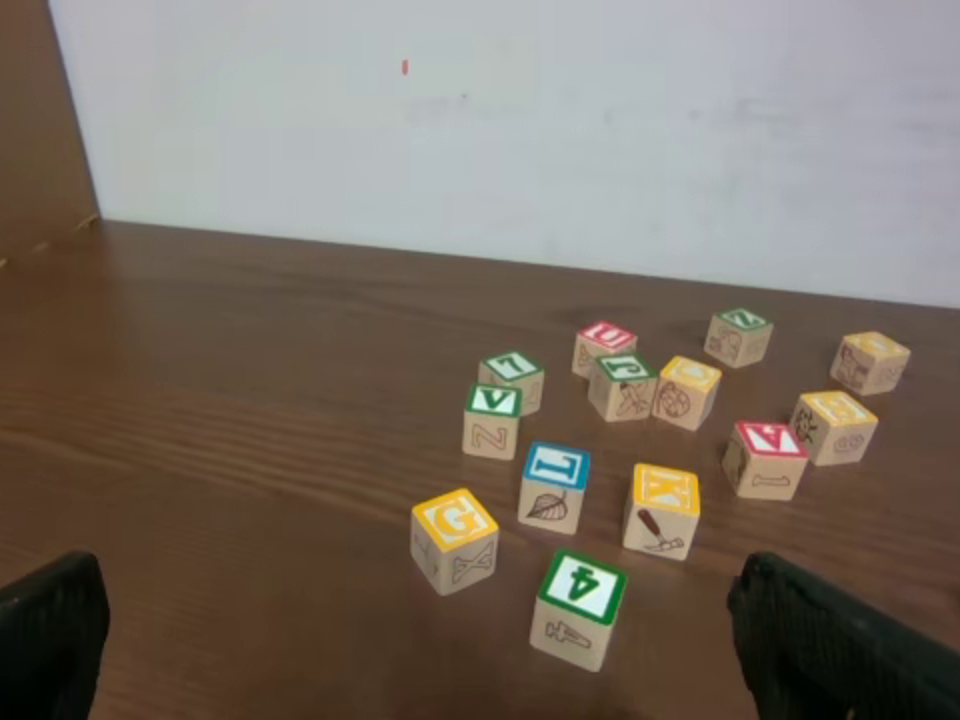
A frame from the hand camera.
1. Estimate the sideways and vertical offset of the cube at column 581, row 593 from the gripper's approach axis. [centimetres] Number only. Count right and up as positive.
[6.7, -12.5]
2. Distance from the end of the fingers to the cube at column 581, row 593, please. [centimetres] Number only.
18.7
